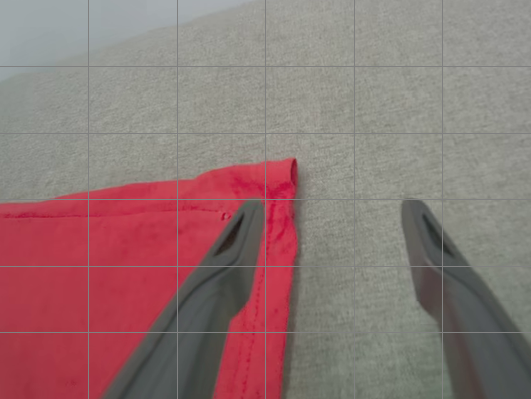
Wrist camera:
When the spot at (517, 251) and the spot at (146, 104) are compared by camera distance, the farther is the spot at (146, 104).
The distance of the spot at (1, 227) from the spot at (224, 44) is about 18.6 cm.
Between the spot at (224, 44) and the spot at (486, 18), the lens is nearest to the spot at (486, 18).
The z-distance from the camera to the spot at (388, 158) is 15.6 cm.
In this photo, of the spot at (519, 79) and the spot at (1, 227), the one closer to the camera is the spot at (519, 79).
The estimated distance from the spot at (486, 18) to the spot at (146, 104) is 22.6 cm.
